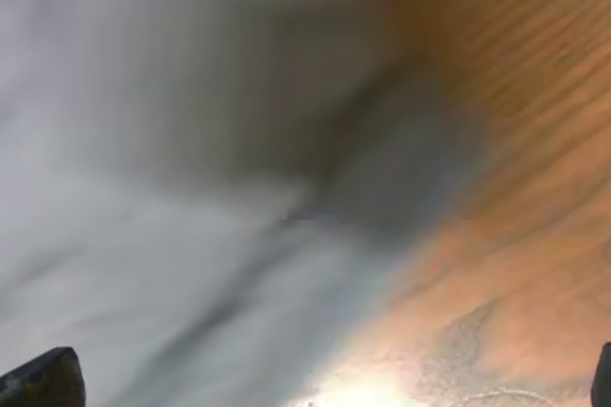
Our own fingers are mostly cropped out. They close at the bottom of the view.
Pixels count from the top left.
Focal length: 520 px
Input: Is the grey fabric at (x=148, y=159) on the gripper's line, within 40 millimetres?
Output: No.
